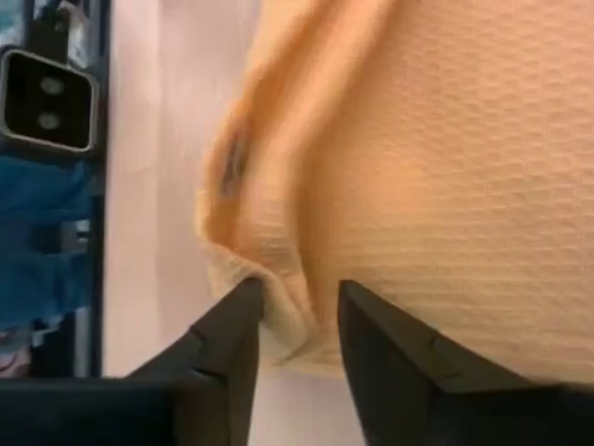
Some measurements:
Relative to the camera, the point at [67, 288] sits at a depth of 87.6 cm.
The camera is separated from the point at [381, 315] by 8.3 cm.
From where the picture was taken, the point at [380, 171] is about 11.2 cm away.
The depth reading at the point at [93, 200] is 21.2 cm.
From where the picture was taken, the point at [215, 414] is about 5.0 cm away.
